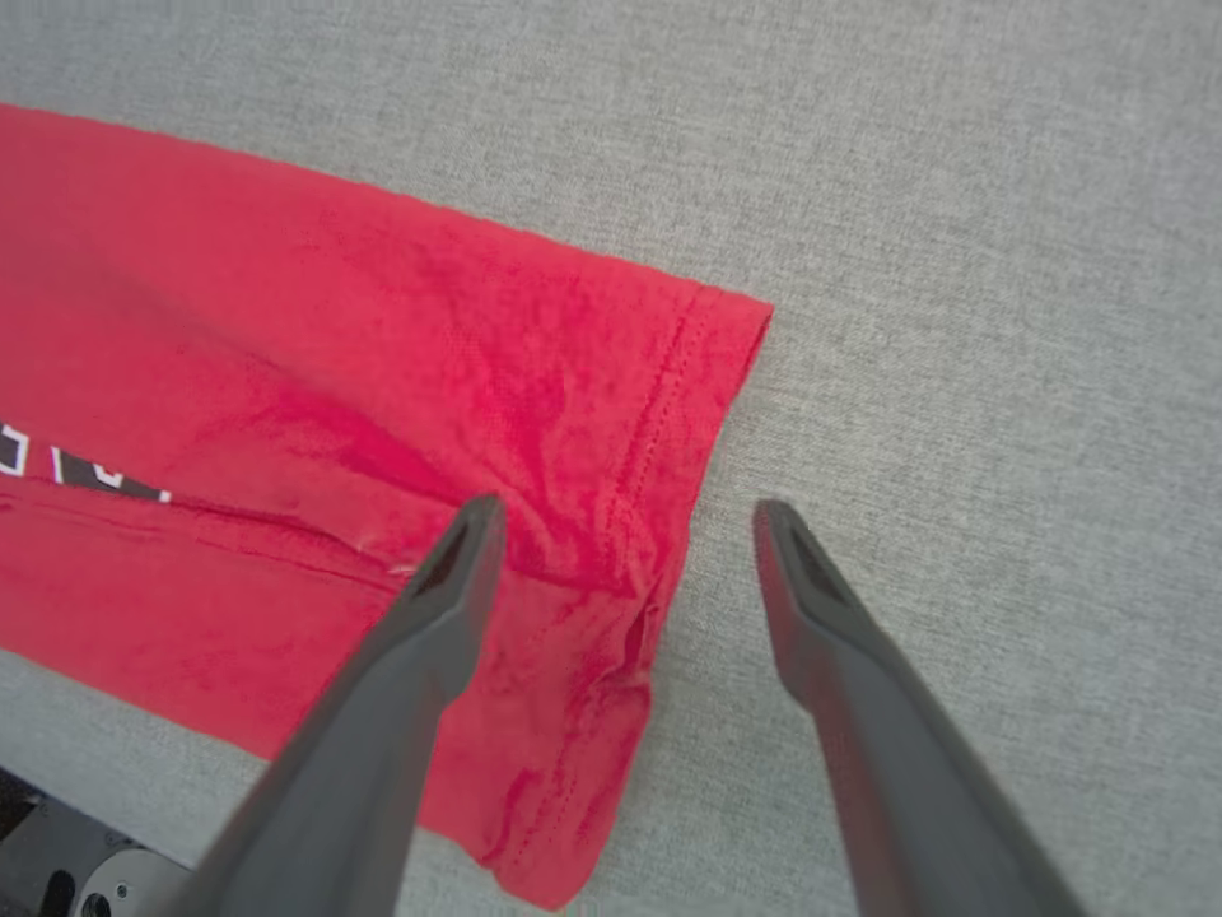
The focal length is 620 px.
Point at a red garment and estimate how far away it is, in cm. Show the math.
Location: (313, 352)
Edges: (125, 699), (286, 166)
Size in the image = sqrt((286 - 125)^2 + (699 - 166)^2) = 557 px
Real size ≈ 15.9 cm
Depth = focal length * real size / size in the image = 620 * 15.9 / 557 = 17.7 cm
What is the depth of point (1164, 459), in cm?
13.8
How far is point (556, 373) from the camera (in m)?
0.153
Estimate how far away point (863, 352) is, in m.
0.149
